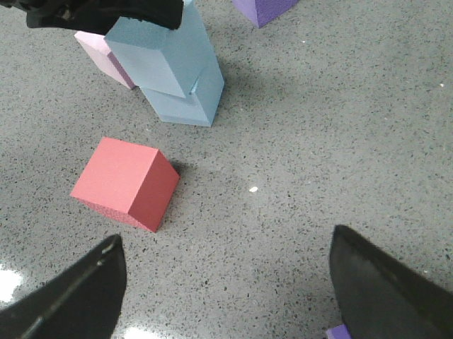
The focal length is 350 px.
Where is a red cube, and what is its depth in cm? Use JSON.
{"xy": [128, 180], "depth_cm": 29.7}
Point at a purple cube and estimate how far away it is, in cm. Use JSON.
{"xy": [260, 12], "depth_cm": 41.2}
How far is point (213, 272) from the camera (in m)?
0.31
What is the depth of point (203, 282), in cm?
30.5
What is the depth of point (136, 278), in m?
0.32
